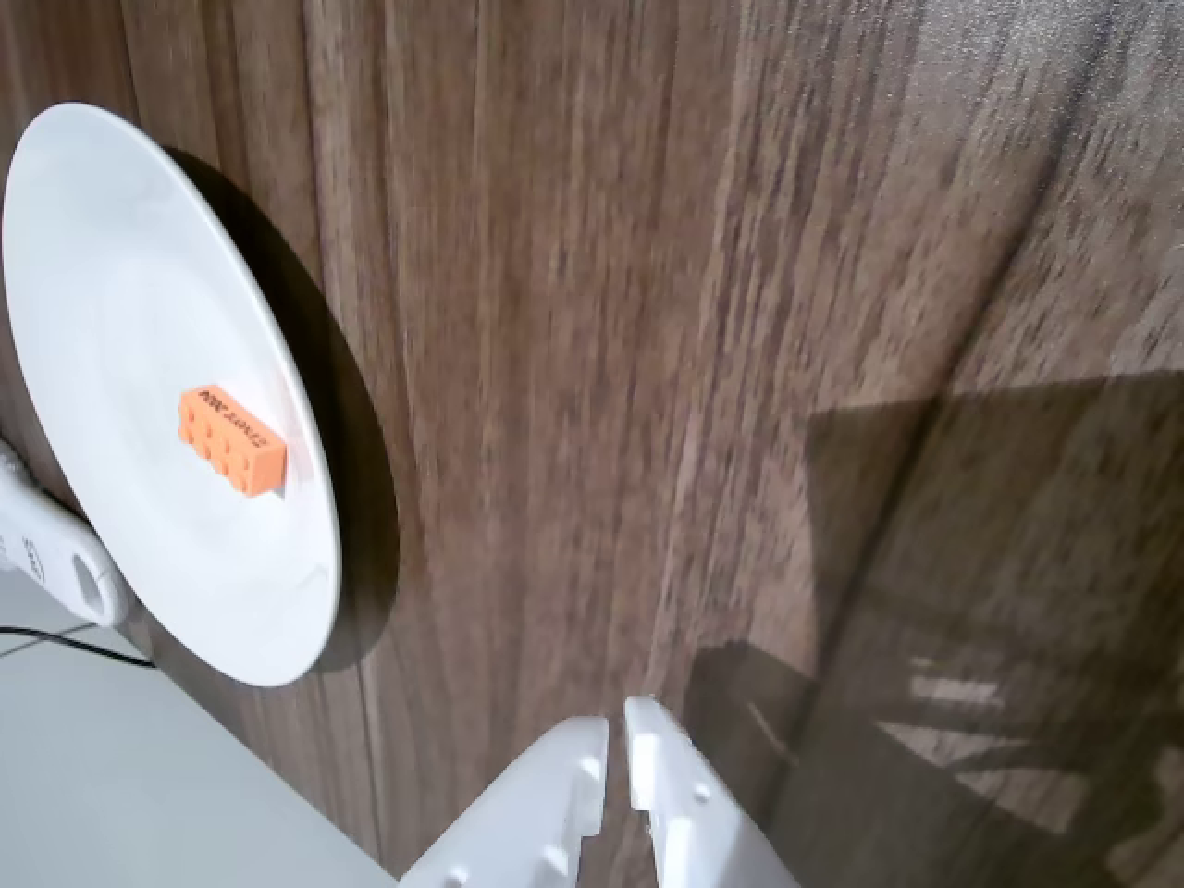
A grasp on the block at (x=234, y=441) requires a jaw opening of about 2 cm.
From where the picture was taken, the plate at (x=111, y=241) is about 21 cm away.
The longest measurement of the block at (x=234, y=441) is around 4 cm.
From where the picture was taken, the block at (x=234, y=441) is about 19 cm away.
